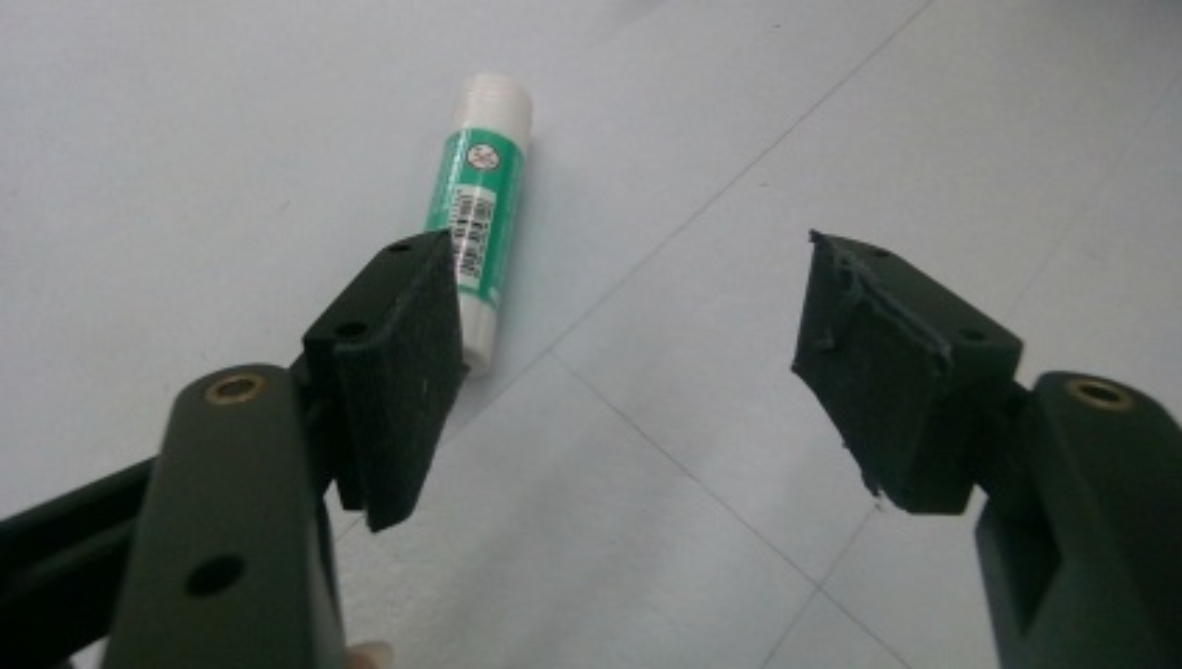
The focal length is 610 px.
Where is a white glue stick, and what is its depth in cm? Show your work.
Position in the image: (475, 202)
Edge pixels: (431, 216), (511, 229)
Size in pixels = √((511 − 431)² + (229 − 216)²) = 81 px
Physical size ≈ 2.2 cm
Depth = focal length × physical size / size in pixels = 610 × 2.2 / 81 = 16.6 cm
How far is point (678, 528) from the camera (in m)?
0.150
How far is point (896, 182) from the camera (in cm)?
20.5
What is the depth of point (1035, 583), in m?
0.066
